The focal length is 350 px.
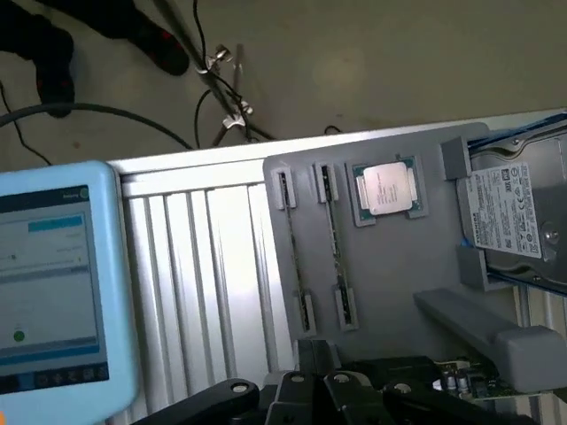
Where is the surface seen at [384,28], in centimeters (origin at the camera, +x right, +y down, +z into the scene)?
(33.5, -62.2, 114.5)

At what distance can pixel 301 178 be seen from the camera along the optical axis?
1.022ft

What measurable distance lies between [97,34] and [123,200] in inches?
43.70

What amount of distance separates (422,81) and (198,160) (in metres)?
1.060

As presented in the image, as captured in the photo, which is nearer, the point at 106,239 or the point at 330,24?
the point at 106,239

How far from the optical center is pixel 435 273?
0.314 metres

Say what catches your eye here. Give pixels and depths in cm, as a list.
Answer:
- grey parts tray [390, 266]: 31.4 cm

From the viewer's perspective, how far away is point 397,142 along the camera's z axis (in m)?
0.311

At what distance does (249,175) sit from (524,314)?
286 mm

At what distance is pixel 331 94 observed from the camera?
114.4 cm

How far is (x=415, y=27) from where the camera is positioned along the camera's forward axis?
1.145 m

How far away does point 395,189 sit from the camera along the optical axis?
30.0 cm

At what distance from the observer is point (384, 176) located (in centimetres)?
30.0

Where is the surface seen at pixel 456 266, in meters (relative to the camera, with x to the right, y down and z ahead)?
(0.157, 0.046, 0.314)

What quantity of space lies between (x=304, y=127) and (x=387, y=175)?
0.882 meters

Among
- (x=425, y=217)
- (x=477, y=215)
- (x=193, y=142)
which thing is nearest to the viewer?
(x=477, y=215)

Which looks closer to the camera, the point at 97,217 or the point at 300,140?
the point at 97,217

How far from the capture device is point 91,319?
286 mm
